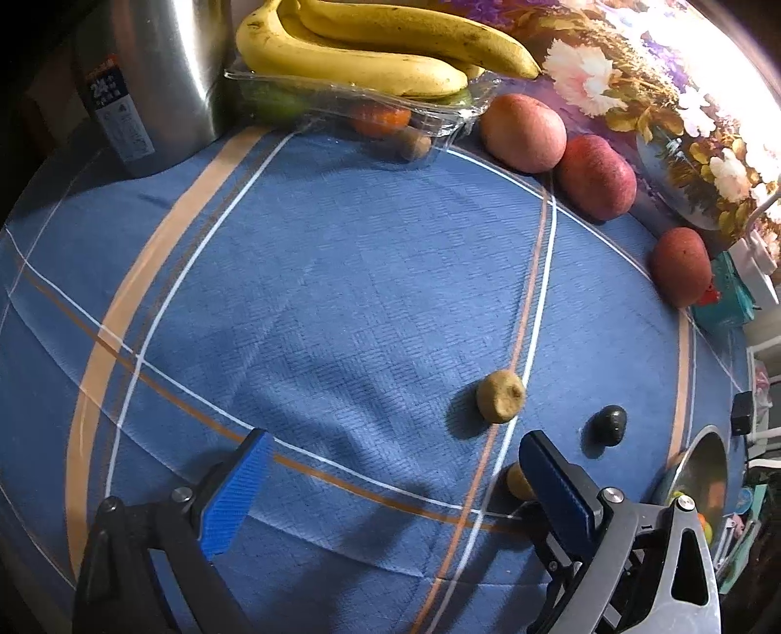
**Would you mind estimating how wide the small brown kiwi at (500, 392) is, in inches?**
1.0 inches

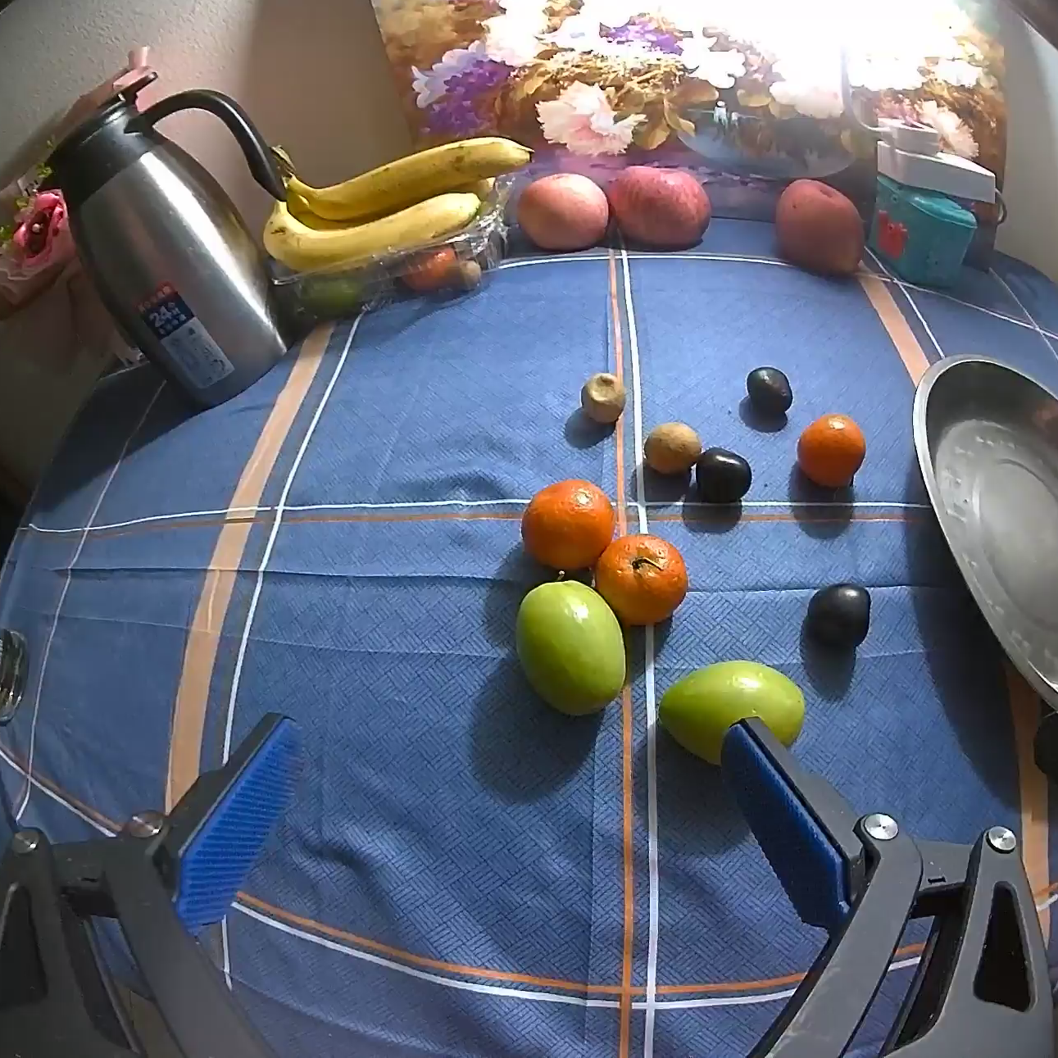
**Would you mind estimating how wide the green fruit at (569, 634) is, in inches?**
1.5 inches

